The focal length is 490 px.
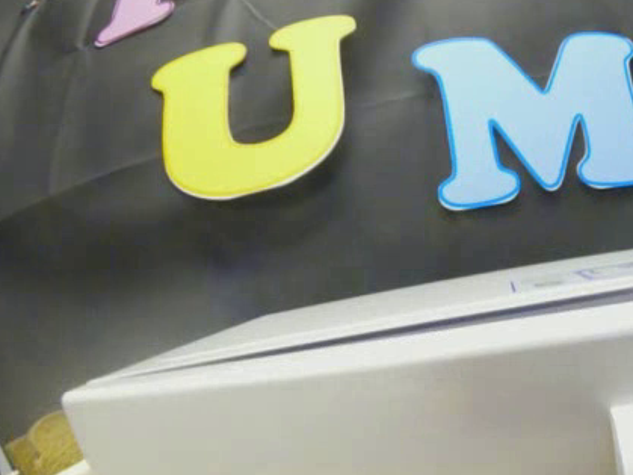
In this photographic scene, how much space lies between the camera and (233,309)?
2.381 ft

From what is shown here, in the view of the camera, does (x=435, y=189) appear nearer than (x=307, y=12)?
Yes

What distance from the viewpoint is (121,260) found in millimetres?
772

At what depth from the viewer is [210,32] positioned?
0.853 metres

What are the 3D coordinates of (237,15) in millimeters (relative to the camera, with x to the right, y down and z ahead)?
(-194, -488, 852)

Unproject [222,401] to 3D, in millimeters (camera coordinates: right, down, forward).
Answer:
(-47, 81, 210)

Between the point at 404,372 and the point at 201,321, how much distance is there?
0.605 metres

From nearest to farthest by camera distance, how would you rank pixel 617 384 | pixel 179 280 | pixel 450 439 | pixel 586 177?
pixel 617 384 < pixel 450 439 < pixel 586 177 < pixel 179 280

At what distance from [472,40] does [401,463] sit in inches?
30.13

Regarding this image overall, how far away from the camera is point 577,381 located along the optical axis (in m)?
0.143

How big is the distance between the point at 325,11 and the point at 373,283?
1.862ft

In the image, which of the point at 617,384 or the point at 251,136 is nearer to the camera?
the point at 617,384

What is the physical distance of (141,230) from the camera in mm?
775

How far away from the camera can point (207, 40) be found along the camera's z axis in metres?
0.850

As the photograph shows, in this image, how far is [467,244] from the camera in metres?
0.684

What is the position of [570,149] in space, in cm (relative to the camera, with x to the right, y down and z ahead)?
(37.6, -17.2, 66.9)

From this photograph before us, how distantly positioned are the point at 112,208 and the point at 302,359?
0.704m

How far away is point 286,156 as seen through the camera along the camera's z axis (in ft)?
2.469

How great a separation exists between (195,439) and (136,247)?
0.609 m

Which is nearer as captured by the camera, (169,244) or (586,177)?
(586,177)

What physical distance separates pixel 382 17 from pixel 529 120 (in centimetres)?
33.9

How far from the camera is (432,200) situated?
70.4cm

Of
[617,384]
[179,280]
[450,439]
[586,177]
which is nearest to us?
[617,384]
